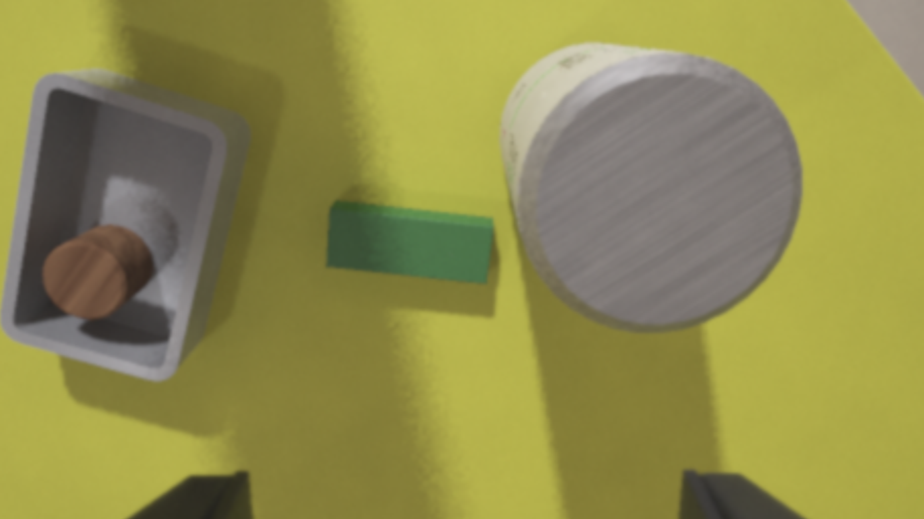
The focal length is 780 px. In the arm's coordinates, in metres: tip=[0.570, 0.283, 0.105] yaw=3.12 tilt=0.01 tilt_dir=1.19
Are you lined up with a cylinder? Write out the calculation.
Cylinder: at (98, 271)
Going straight down, the gripper lands at: (468, 207)
Offset right in the image: about -0.132 m
Offset up in the image: about -0.017 m
Image right, in the arm's axes = (cos(yaw), sin(yaw)) = (cos(3.12), sin(3.12)) = (-1.000, 0.022)
Image up, in the arm's axes = (-sin(yaw), cos(yaw)) = (-0.022, -1.000)
Move = offset right * image right + offset up * image up = -0.132 * (-1.000, 0.022) + (-0.017) * (-0.022, -1.000) = (0.132, 0.014) m
Goal = tip + move = (0.570, 0.283) + (0.132, 0.014) = (0.702, 0.297) m
Length of the move = sqrt(0.132^2 + 0.014^2) = 0.133 m
Lined up (within 0.02 m)? 0.133 >= 0.02, so no
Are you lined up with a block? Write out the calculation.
Block: at (409, 241)
Going straight down, the gripper lands at: (468, 207)
Offset right in the image: about -0.023 m
Offset up in the image: about -0.009 m
Image right, in the arm's axes = (cos(yaw), sin(yaw)) = (cos(3.12), sin(3.12)) = (-1.000, 0.022)
Image up, in the arm's axes = (-sin(yaw), cos(yaw)) = (-0.022, -1.000)
Move = offset right * image right + offset up * image up = -0.023 * (-1.000, 0.022) + (-0.009) * (-0.022, -1.000) = (0.023, 0.008) m
Goal = tip + move = (0.570, 0.283) + (0.023, 0.008) = (0.593, 0.291) m
Length of the move = sqrt(0.023^2 + 0.008^2) = 0.024 m
Lined up (within 0.02 m)? 0.024 >= 0.02, so no
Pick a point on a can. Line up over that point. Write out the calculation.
Can: at (650, 184)
Going straight down, the gripper lands at: (468, 207)
Offset right in the image: about 0.040 m
Offset up in the image: about 0.033 m
Image right, in the arm's axes = (cos(yaw), sin(yaw)) = (cos(3.12), sin(3.12)) = (-1.000, 0.022)
Image up, in the arm's axes = (-sin(yaw), cos(yaw)) = (-0.022, -1.000)
Move = offset right * image right + offset up * image up = 0.040 * (-1.000, 0.022) + 0.033 * (-0.022, -1.000) = (-0.041, -0.032) m
Goal = tip + move = (0.570, 0.283) + (-0.041, -0.032) = (0.529, 0.251) m
Length of the move = sqrt((-0.041)^2 + (-0.032)^2) = 0.052 m
Lined up before moving (within 0.02 m)? 0.052 >= 0.02, so no
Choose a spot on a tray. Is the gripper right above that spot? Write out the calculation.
Tray: at (130, 190)
Going straight down, the gripper lands at: (468, 207)
Offset right in the image: about -0.128 m
Offset up in the image: about 0.006 m
Image right, in the arm's axes = (cos(yaw), sin(yaw)) = (cos(3.12), sin(3.12)) = (-1.000, 0.022)
Image up, in the arm's axes = (-sin(yaw), cos(yaw)) = (-0.022, -1.000)
Move = offset right * image right + offset up * image up = -0.128 * (-1.000, 0.022) + 0.006 * (-0.022, -1.000) = (0.128, -0.009) m
Goal = tip + move = (0.570, 0.283) + (0.128, -0.009) = (0.698, 0.274) m
Length of the move = sqrt(0.128^2 + (-0.009)^2) = 0.128 m
Lined up (within 0.02 m)? 0.128 >= 0.02, so no
